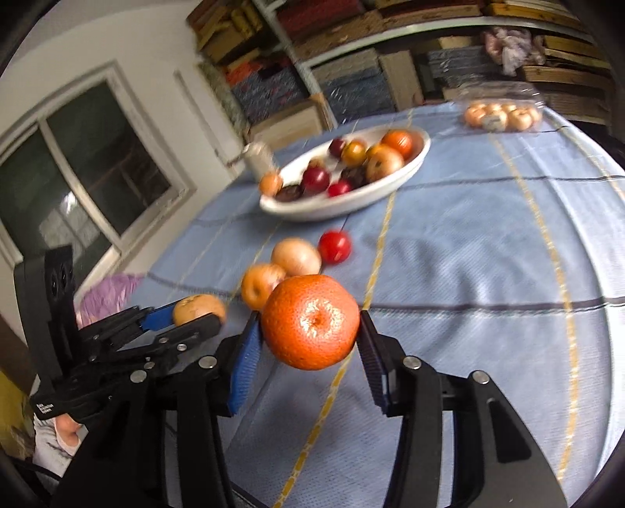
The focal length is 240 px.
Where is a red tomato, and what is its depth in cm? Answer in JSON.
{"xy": [335, 244], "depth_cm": 20.8}
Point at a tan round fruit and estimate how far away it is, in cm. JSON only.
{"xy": [191, 307], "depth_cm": 17.2}
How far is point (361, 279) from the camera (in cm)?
19.7
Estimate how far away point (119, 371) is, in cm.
9.7
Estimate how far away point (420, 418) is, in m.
0.049
